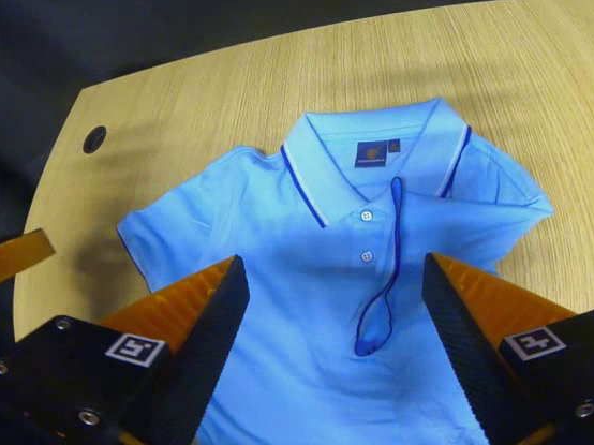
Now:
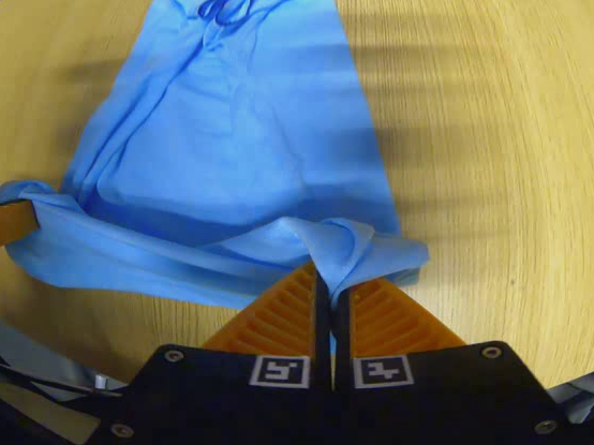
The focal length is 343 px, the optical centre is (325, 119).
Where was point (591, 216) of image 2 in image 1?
out of view
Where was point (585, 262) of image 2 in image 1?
out of view
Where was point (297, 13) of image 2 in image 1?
hidden
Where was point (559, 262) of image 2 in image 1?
out of view
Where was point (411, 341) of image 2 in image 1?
on the gripper
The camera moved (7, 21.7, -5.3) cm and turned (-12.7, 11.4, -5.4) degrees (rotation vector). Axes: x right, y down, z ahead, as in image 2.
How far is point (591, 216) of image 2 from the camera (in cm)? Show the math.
Same point in image 1: out of view, so can't triangulate
Depth by eye: about 19.0 cm
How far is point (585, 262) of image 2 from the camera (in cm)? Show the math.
Same point in image 1: out of view, so can't triangulate
Depth by eye: about 17.5 cm
